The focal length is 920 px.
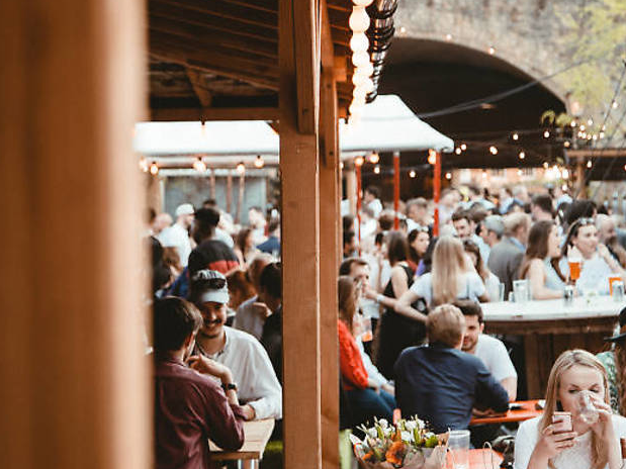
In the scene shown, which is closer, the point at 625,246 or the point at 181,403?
the point at 181,403

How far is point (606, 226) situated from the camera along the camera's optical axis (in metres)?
9.44

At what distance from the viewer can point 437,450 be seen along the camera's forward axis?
10.8ft

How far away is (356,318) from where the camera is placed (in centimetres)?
598

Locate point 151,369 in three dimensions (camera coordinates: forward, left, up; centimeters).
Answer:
(337, 59, -49)

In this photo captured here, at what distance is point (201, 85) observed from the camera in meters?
7.27

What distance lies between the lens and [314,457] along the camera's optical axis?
10.9 feet

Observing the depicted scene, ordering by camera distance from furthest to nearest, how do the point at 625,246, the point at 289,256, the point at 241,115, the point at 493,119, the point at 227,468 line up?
the point at 493,119, the point at 625,246, the point at 241,115, the point at 227,468, the point at 289,256

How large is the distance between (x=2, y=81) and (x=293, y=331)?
2.88 metres

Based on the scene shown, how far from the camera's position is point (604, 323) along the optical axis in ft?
24.2

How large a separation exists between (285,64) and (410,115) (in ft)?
22.9

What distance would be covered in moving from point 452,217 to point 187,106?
9.60 ft

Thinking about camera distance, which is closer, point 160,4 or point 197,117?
point 160,4

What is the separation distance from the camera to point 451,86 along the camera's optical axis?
86.8 feet

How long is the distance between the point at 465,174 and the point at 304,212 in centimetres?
3501

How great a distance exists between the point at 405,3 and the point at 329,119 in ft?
52.7

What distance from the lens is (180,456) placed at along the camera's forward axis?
3239 mm

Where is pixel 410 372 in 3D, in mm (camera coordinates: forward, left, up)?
(4878, -514, -732)

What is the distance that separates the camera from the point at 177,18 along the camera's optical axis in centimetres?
515

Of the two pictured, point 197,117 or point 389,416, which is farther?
point 197,117

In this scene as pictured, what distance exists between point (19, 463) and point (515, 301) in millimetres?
7785

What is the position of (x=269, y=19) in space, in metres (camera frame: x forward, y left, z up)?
(4.74, 0.22, 1.10)

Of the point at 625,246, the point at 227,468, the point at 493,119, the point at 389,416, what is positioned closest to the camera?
the point at 227,468
